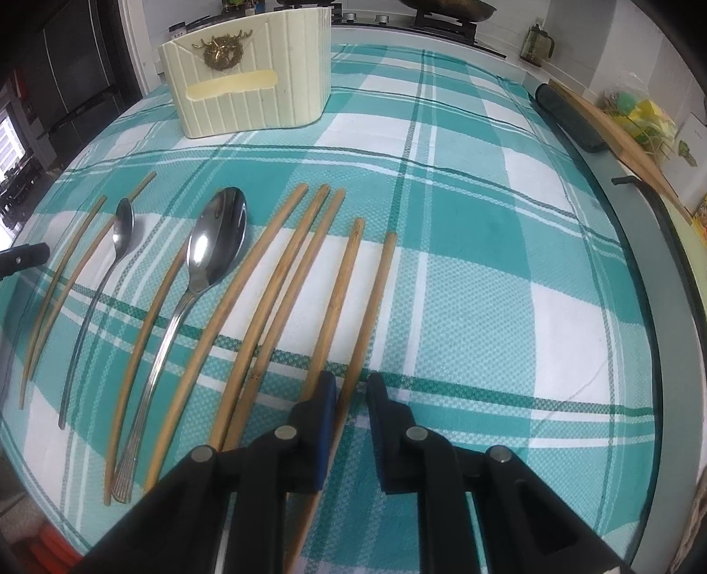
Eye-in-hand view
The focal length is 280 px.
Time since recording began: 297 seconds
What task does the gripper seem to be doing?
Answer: Sorting or picking up utensils
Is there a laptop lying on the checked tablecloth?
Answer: No
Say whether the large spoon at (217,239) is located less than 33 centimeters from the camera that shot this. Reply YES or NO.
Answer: YES
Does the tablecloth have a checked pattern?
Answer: Yes
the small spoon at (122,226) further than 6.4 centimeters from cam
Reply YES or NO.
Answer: YES
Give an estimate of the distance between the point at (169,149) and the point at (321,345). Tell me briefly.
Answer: Close to 27.4 centimeters.
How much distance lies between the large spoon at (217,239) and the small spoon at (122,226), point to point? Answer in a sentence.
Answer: It's about 9.1 centimeters.
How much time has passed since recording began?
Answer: 297 seconds
